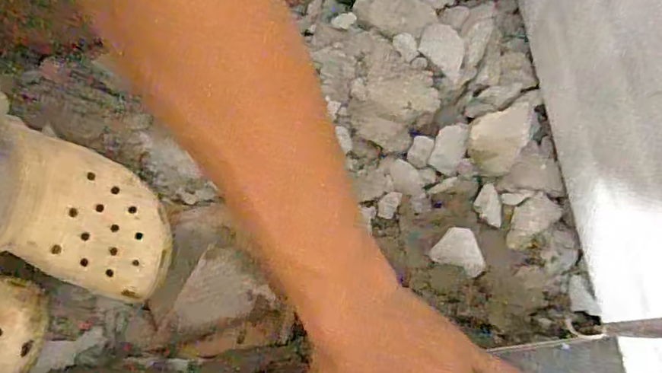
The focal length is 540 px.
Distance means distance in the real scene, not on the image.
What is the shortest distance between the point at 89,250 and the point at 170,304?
0.094 metres

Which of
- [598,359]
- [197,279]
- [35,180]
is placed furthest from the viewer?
[197,279]

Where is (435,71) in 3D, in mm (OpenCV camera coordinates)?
(94, -103, 488)

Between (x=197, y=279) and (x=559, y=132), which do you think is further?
(x=197, y=279)

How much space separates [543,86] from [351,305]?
307 millimetres

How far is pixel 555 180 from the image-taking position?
1.594 feet

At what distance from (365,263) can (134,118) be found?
32.2cm

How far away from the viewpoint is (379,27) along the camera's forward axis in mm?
493

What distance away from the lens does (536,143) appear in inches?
19.34

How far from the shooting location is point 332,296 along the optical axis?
0.910 ft

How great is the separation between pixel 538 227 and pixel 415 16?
21.7 centimetres

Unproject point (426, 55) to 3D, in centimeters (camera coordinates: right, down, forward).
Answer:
(8.5, -11.7, 48.4)

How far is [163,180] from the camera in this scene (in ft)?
1.754

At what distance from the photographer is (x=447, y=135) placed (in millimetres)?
492

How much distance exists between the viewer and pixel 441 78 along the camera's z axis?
49.2 centimetres

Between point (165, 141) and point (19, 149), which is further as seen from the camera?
point (165, 141)

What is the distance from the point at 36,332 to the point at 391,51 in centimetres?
37.3

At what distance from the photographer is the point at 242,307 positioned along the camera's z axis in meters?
0.505

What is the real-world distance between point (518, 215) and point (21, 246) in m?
0.417

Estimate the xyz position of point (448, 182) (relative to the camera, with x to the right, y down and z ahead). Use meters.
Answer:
(0.109, -0.004, 0.503)

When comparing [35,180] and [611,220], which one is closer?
[611,220]

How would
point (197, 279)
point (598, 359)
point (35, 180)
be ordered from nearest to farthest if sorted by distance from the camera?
point (598, 359), point (35, 180), point (197, 279)

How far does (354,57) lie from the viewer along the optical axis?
0.496m
